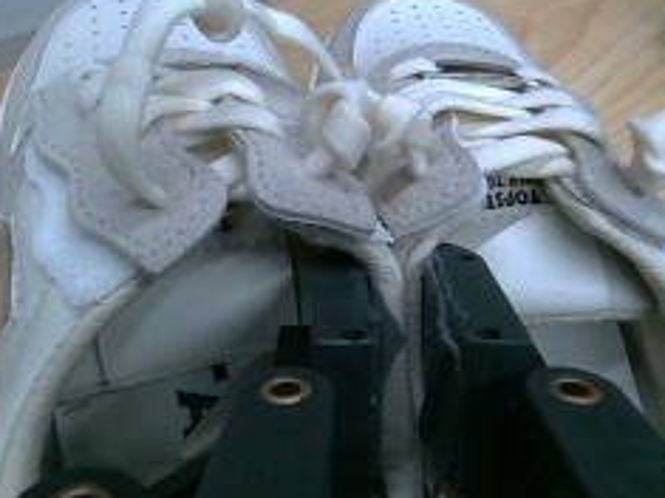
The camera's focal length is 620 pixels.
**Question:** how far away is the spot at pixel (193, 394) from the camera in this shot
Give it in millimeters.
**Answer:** 94 mm

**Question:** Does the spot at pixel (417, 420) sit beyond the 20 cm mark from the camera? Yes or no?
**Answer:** No

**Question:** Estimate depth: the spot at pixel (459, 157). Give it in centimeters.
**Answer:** 10.2 cm

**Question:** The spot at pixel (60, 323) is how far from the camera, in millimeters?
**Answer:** 82 mm

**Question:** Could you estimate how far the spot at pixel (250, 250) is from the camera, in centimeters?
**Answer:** 9.7 cm

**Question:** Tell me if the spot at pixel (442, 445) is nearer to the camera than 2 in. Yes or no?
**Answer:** No

